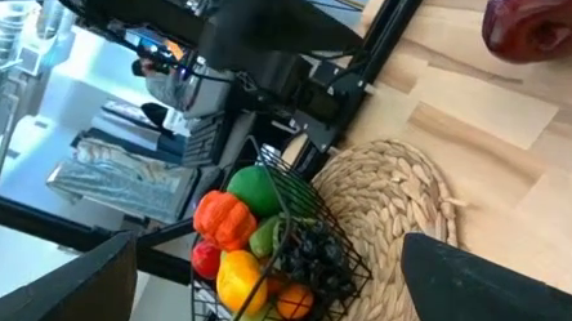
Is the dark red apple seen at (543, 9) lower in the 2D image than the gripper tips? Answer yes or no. No
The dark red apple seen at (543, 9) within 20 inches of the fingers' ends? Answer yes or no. Yes
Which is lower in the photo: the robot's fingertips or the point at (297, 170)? The robot's fingertips
